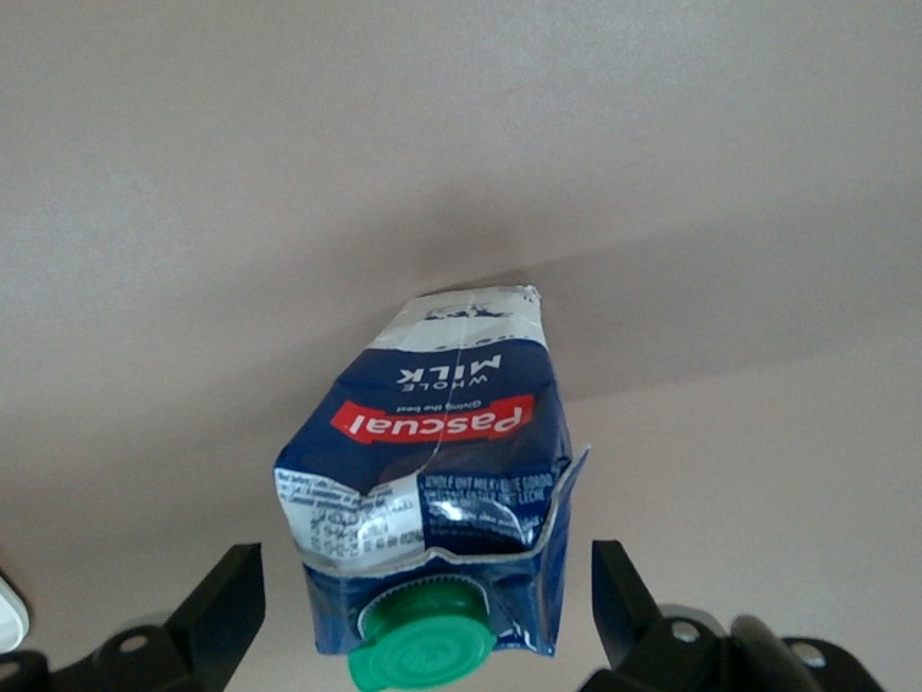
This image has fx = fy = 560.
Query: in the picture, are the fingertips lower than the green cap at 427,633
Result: no
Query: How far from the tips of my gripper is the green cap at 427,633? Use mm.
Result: 38
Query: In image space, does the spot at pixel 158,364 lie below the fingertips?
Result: no
